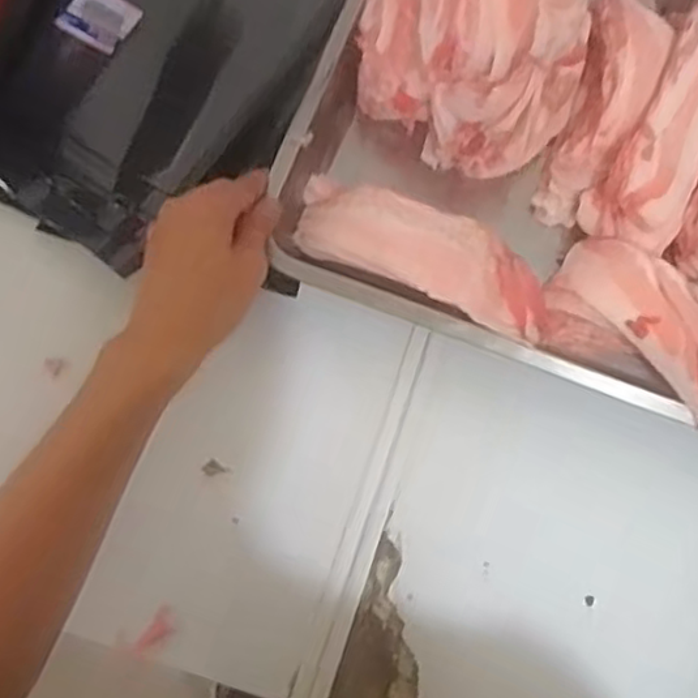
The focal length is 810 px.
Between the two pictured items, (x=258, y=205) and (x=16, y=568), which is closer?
(x=16, y=568)

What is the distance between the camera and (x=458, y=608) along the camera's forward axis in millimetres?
564

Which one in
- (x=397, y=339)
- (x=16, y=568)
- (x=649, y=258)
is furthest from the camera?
(x=397, y=339)

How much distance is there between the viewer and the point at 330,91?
23.88 inches

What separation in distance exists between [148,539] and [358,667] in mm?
172

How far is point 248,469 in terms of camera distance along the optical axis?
59.8cm

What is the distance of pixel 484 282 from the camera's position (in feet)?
1.853

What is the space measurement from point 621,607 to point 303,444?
10.10 inches

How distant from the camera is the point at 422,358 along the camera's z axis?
0.604m

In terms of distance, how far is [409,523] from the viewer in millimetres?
577

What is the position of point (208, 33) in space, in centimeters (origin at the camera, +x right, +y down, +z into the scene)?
(-10.3, -23.5, 62.0)

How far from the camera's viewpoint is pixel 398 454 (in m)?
0.592

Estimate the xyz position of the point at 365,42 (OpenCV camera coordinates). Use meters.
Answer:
(0.014, -0.223, 0.595)

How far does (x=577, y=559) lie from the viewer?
566mm

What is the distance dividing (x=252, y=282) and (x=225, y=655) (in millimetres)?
265

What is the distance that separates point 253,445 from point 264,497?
0.127ft

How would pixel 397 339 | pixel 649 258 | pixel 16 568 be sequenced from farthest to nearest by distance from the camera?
pixel 397 339
pixel 649 258
pixel 16 568

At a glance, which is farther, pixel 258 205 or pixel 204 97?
pixel 204 97

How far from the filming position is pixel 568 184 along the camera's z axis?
590 millimetres

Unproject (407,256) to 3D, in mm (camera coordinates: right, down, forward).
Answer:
(43, -65, 572)

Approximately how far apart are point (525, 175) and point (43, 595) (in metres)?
0.445

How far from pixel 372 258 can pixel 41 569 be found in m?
0.284
